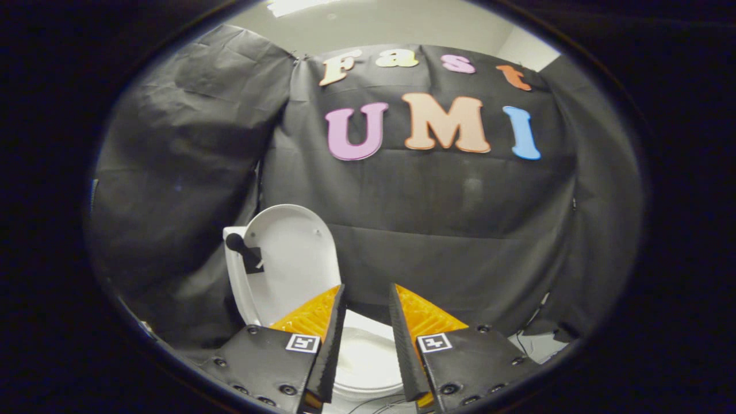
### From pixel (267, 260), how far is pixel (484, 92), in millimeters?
Roughly 1099 mm in a straight line.

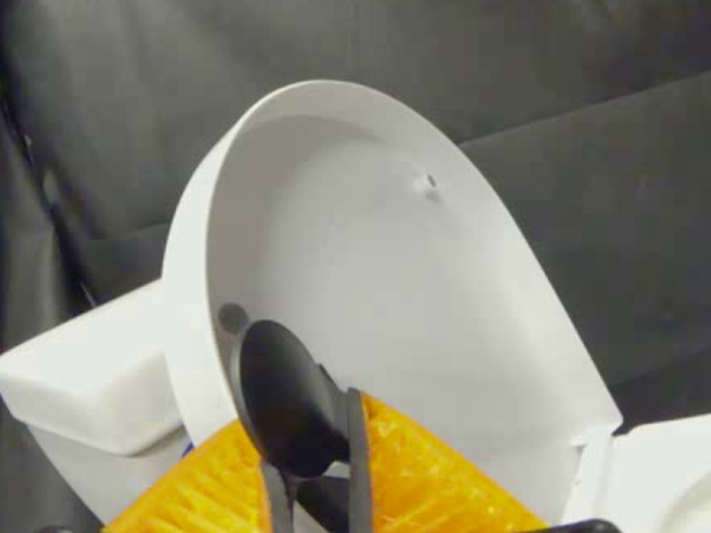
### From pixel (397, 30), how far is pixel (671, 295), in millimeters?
Roughly 484 mm in a straight line.

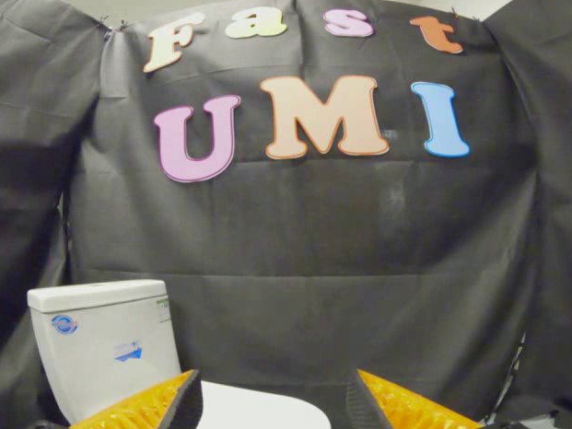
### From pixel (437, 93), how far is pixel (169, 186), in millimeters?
Roughly 885 mm in a straight line.

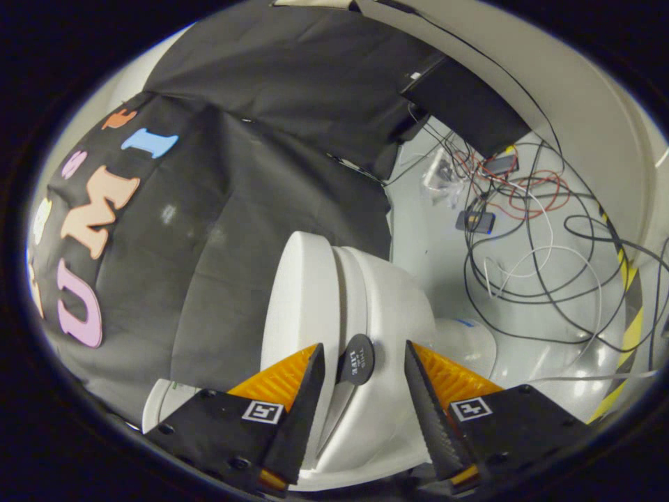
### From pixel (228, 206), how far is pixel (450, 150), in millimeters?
Roughly 732 mm in a straight line.

